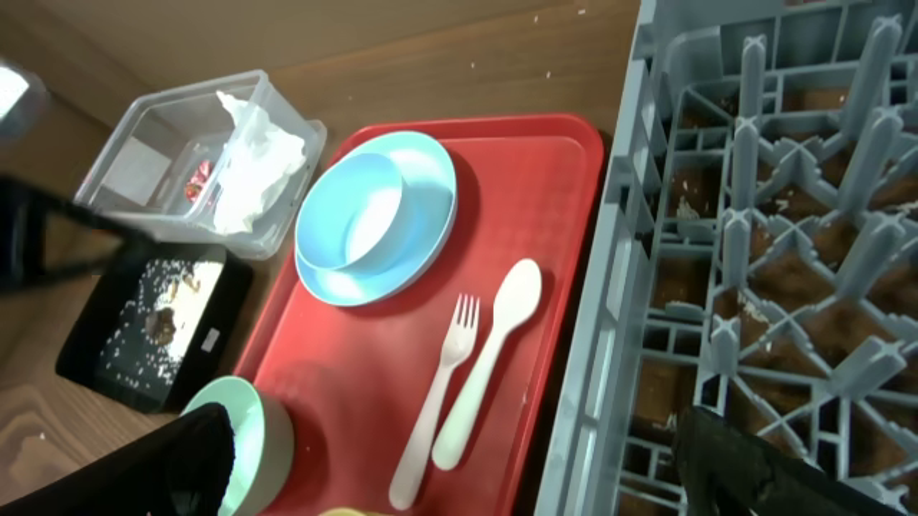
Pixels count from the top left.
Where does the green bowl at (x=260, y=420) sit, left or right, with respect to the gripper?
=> left
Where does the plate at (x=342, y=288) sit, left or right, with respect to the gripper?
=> left
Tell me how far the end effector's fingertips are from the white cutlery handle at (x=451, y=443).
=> 241 mm
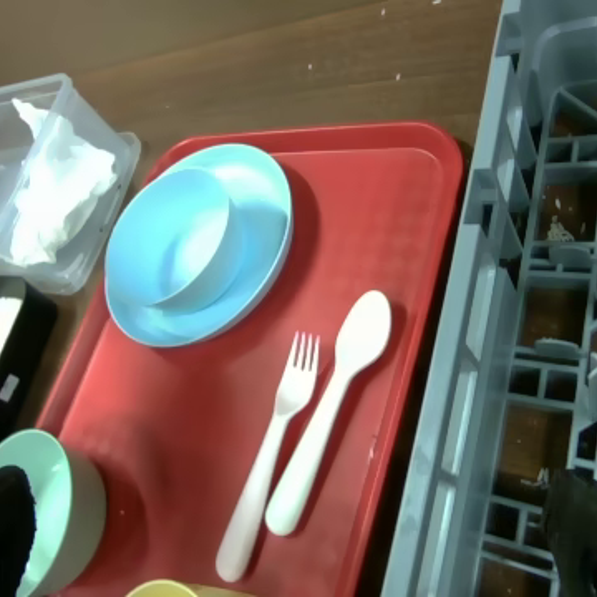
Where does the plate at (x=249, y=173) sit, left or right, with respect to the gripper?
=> left
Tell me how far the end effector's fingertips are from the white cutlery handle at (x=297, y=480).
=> 236 mm
